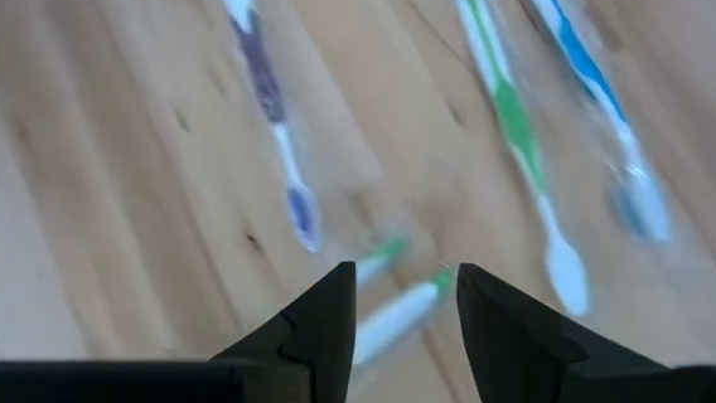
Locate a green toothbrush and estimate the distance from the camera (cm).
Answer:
(517, 139), 19.5 cm

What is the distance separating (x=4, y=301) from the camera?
21.8 cm

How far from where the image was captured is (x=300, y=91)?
0.213 meters

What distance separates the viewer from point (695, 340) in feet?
0.564

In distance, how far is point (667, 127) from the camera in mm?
186

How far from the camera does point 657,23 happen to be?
0.635ft

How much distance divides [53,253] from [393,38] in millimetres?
212

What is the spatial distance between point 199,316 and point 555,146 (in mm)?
192

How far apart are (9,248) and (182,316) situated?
0.106 meters

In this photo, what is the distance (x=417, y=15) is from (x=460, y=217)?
0.349 feet

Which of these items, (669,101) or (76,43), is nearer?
(669,101)

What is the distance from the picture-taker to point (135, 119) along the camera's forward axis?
0.224 meters

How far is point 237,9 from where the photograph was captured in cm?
22.4

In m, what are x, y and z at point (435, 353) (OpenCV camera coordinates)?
(0.036, 0.070, 0.186)

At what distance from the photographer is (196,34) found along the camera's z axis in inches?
8.90

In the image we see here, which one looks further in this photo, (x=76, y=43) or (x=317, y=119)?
(x=76, y=43)

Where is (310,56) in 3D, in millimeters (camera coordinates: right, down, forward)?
(-25, -76, 215)

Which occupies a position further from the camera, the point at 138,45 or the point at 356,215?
the point at 138,45
